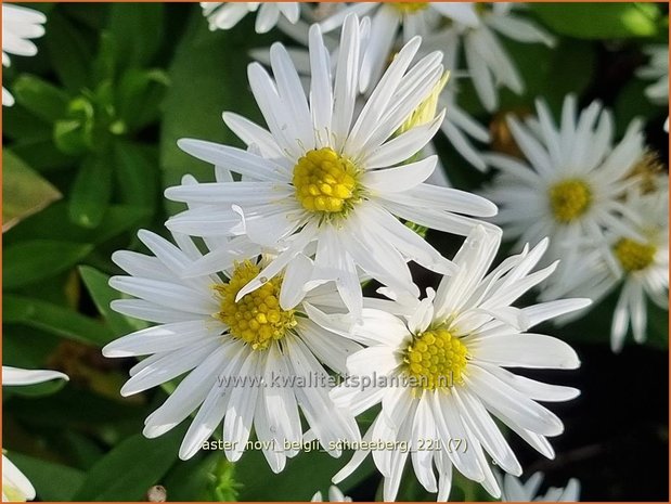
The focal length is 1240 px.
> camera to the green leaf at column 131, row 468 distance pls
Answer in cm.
14 cm
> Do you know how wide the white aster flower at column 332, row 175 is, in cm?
3 cm
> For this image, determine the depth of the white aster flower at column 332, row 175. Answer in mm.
120 mm
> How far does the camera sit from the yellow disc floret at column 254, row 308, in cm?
12 cm
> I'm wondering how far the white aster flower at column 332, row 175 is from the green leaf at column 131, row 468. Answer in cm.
4 cm
